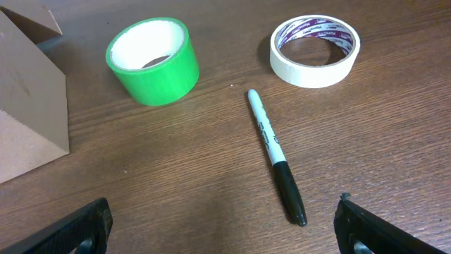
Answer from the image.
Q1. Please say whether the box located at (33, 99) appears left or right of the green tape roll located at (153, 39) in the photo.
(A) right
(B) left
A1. B

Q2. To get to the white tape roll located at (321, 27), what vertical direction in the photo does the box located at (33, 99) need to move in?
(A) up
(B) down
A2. A

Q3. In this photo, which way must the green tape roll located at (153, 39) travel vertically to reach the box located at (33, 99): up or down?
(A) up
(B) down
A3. B

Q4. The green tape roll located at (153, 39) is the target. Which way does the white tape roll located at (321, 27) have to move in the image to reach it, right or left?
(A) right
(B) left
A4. B

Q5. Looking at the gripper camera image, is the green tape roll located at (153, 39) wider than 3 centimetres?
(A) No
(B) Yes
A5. B

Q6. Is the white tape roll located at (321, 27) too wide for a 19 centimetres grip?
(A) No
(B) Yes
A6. A

